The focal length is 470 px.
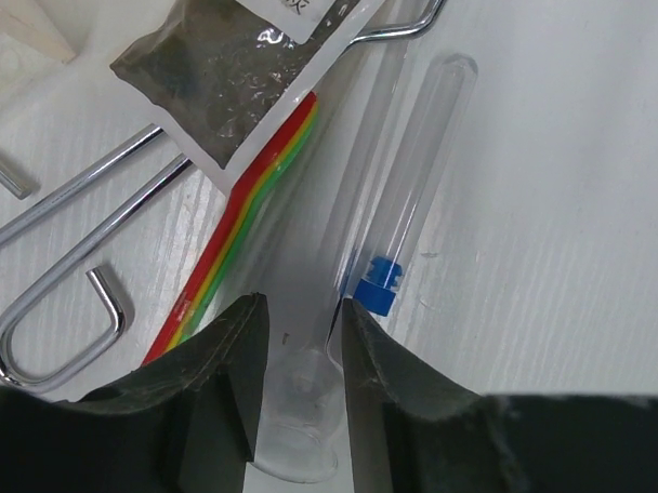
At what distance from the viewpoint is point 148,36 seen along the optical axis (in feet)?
0.45

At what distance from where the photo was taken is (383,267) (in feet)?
0.51

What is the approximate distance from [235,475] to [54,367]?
91 millimetres

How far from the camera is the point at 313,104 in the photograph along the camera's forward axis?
0.457 ft

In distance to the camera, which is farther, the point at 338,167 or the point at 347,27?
the point at 338,167

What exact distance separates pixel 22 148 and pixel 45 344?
0.207ft

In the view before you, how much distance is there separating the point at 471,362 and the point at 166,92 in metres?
0.13

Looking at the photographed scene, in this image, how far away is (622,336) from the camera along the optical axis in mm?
169

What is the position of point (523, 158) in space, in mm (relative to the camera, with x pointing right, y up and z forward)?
(64, 29, 157)

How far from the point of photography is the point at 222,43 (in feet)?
0.42

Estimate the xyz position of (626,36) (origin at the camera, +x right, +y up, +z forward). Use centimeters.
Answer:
(9.7, 6.9, 15.5)

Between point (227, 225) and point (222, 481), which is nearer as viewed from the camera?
point (222, 481)

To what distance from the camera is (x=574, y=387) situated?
6.69 inches

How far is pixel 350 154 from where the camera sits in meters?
0.15

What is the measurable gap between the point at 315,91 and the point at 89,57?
0.07 m

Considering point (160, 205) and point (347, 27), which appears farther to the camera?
point (160, 205)

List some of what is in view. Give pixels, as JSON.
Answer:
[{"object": "uncapped clear tube", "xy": [362, 195]}, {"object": "blue-capped clear tube", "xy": [416, 162]}]

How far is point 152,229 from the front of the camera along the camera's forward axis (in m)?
0.15
